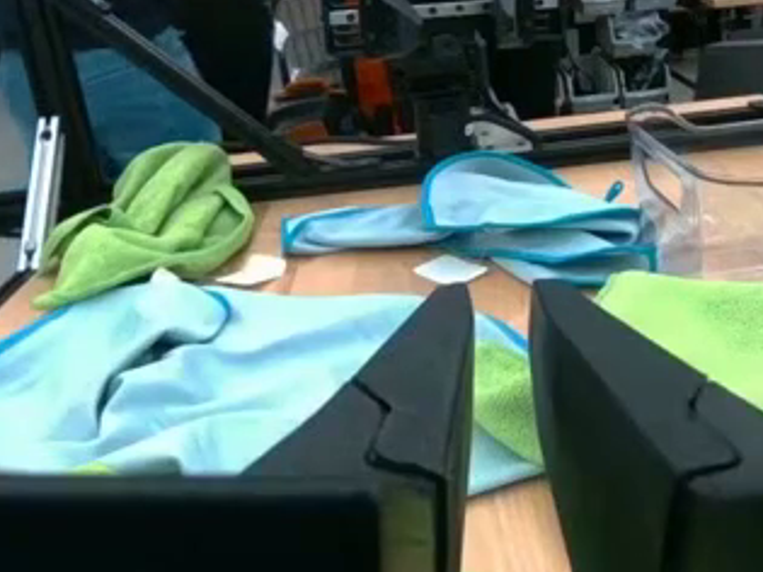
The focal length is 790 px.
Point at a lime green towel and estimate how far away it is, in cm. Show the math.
Location: (178, 219)
Edges: (48, 239), (242, 197)
Size in pixels = √((242 − 48)² + (239 − 197)²) = 198 px
Physical size ≈ 16.0 cm
Depth = focal length × physical size ÷ size in pixels = 790 × 16.0 ÷ 198 = 63.8 cm
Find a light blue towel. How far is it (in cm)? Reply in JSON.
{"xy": [161, 379], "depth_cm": 42.3}
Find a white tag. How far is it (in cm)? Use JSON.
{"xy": [262, 267], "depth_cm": 61.0}
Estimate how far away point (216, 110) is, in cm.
74.6
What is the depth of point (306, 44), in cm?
283.2
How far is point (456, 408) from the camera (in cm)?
7.2
